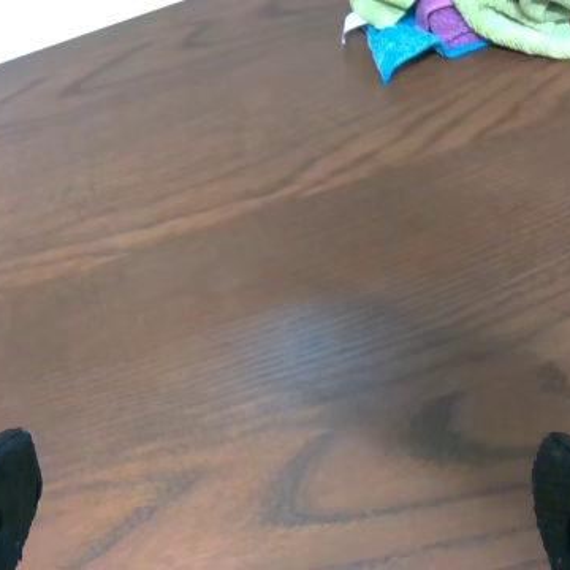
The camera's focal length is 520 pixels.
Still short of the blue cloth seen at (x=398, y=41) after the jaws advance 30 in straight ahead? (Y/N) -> N.
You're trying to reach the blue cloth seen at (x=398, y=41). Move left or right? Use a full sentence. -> In this image, the blue cloth seen at (x=398, y=41) sits on the gripper's right.
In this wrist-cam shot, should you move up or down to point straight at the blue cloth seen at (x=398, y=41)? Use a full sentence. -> In this camera frame, the fingers aim at the blue cloth seen at (x=398, y=41) once they move up.
